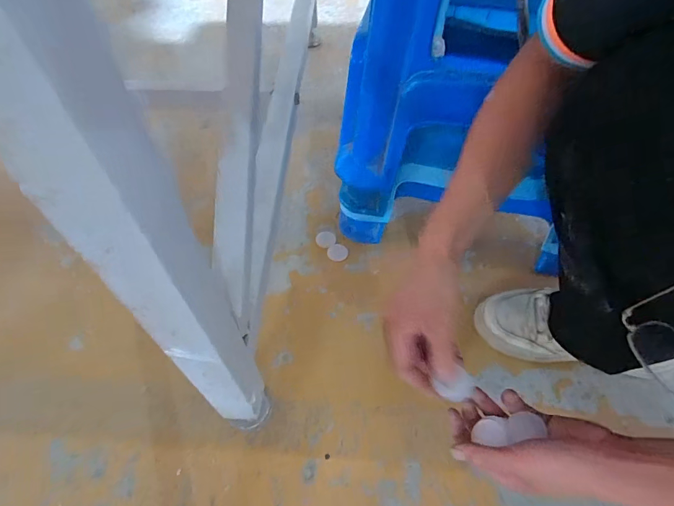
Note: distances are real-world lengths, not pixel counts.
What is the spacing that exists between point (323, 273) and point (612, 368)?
1.258ft

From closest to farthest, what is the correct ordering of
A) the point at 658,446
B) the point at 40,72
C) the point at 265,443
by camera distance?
the point at 40,72 → the point at 658,446 → the point at 265,443

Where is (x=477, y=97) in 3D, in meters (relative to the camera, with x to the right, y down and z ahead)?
(0.147, -0.163, 0.409)

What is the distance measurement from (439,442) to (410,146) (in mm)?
353

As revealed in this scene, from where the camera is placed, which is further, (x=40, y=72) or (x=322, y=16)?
(x=322, y=16)

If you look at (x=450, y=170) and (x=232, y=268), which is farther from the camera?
(x=450, y=170)

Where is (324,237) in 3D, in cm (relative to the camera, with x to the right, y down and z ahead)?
(-2.0, -2.6, 63.9)

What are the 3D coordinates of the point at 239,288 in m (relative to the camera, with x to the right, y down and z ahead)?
(-0.090, 0.032, 0.359)

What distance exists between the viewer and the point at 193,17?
1148 mm

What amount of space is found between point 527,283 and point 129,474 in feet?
1.94

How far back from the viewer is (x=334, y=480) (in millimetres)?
445

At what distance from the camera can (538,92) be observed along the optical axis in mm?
320

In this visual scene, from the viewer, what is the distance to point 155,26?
42.80 inches

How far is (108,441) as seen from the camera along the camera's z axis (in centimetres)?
47.1

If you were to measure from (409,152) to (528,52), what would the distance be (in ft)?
0.58

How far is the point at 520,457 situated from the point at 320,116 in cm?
71.8

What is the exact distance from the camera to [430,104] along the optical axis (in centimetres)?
42.4

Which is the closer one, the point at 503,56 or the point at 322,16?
the point at 503,56

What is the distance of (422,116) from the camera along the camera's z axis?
1.429 feet

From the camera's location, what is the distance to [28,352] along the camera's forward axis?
525 mm

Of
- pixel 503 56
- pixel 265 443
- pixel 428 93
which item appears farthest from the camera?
pixel 503 56

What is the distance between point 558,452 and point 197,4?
1409mm

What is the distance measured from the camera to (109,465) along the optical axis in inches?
17.94
